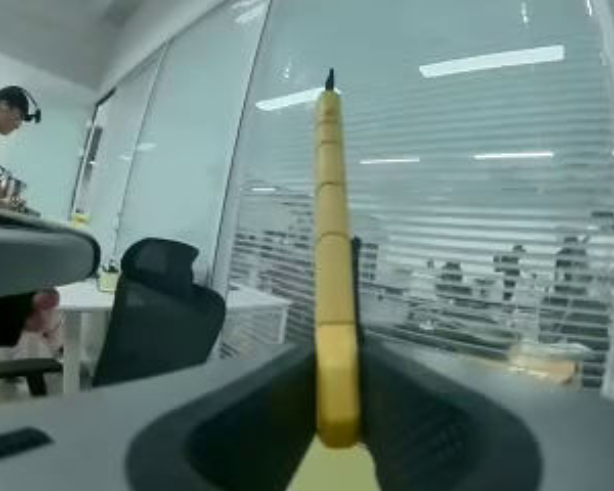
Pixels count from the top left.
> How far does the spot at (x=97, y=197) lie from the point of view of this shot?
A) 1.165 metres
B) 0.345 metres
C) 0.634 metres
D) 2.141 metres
D)
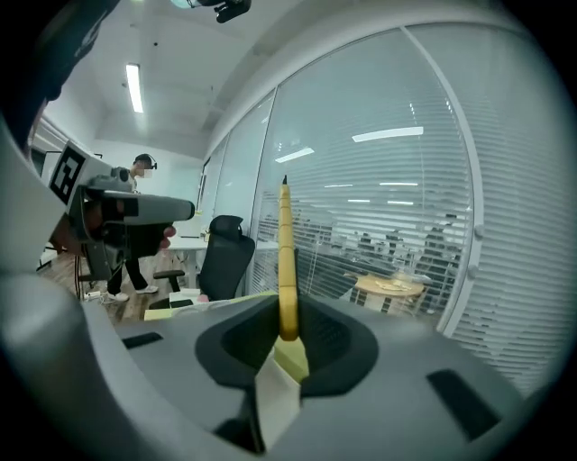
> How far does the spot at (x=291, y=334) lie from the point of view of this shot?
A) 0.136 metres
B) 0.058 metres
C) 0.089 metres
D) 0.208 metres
C)
